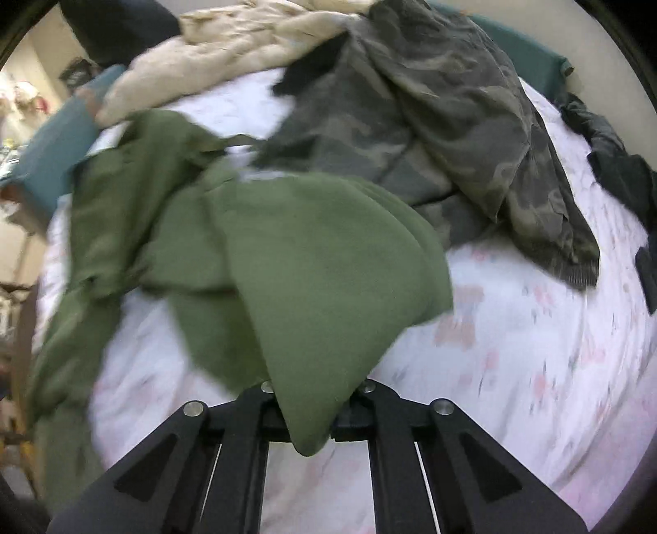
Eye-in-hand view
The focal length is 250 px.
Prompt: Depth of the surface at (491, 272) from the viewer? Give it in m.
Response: 0.209

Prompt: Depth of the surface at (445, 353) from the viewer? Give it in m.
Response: 0.186

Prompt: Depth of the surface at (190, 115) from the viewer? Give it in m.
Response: 0.432

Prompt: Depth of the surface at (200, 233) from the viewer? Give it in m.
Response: 0.233

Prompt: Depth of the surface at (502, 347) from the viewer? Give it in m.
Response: 0.176

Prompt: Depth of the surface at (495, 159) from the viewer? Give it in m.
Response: 0.182

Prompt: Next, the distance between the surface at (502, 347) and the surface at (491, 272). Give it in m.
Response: 0.076

